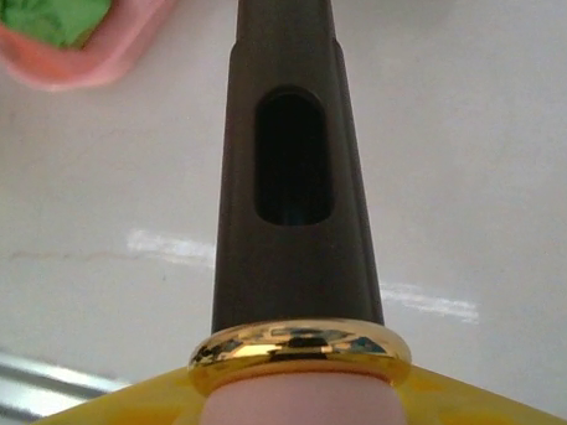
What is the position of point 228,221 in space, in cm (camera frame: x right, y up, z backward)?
(-0.9, -0.1, -7.8)

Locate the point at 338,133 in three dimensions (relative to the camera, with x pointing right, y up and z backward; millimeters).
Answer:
(10, 14, -84)

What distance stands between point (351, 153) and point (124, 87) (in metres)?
0.191

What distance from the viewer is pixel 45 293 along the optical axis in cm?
28.6

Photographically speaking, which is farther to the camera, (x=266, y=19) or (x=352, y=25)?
(x=352, y=25)

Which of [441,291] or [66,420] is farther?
[441,291]

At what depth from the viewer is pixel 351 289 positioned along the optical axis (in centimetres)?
7.0

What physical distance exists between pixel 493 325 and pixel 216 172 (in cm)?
15.2

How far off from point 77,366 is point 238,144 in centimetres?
26.0

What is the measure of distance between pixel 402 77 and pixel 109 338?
213 millimetres

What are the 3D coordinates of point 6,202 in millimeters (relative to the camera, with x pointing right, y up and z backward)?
(-154, 6, -277)

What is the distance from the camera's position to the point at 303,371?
62 mm

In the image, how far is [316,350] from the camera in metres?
0.061

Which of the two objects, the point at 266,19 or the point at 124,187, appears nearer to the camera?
the point at 266,19

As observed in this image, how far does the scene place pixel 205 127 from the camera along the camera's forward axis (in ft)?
0.781

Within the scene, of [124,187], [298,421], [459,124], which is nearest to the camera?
[298,421]

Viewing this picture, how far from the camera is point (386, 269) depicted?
0.763 feet

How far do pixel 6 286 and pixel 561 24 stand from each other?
316 mm

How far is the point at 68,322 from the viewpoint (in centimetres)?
28.6

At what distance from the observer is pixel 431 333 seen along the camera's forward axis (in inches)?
9.25

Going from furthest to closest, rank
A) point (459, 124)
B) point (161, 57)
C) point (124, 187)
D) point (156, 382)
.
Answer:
point (124, 187) > point (161, 57) > point (459, 124) > point (156, 382)

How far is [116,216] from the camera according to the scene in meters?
0.262

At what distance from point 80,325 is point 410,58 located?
0.230m
